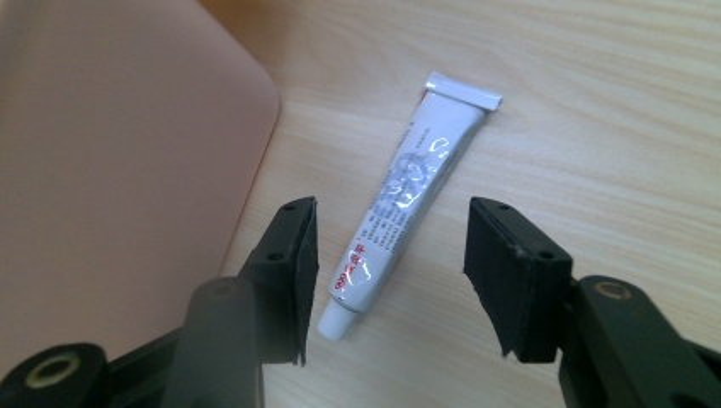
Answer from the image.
sensor-to-tube at [407, 201] distance ... 15.7 cm
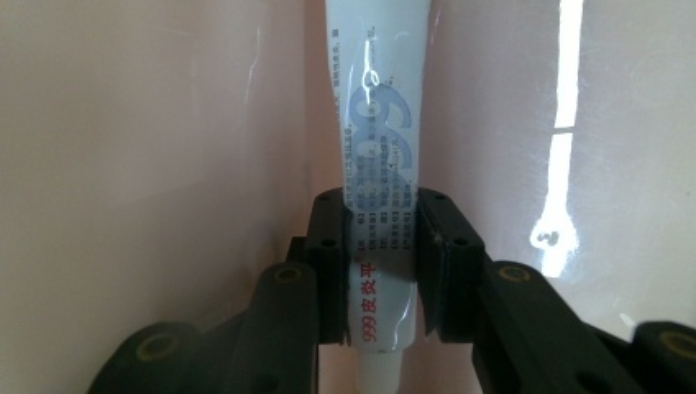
sensor-to-white tube at [380, 189] distance ... 9.3 cm
